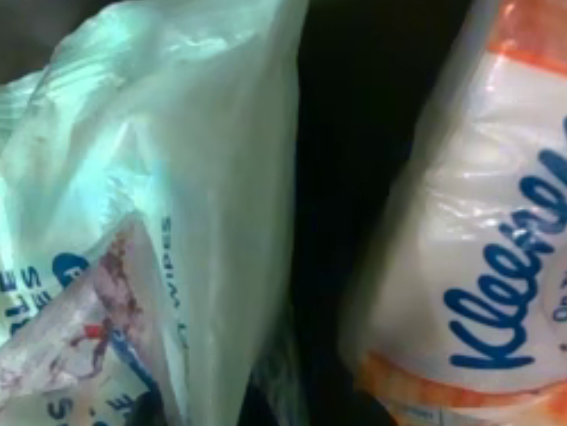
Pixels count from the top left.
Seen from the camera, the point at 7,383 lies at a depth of 3.4 inches.
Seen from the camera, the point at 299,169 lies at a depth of 4.1 inches.
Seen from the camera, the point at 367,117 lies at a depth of 4.0 inches.
